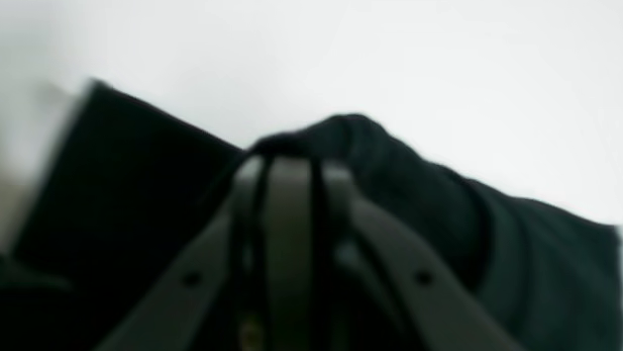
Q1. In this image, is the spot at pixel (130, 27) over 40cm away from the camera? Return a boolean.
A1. False

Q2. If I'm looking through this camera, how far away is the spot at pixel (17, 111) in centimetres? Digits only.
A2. 23.0

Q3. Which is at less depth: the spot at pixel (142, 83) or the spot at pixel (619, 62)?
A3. spot at pixel (142, 83)

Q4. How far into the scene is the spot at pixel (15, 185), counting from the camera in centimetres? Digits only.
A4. 21.6

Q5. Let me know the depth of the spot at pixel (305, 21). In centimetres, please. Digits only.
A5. 29.1

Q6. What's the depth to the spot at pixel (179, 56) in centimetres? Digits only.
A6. 26.3

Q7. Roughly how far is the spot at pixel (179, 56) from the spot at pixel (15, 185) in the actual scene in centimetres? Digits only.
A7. 9.3

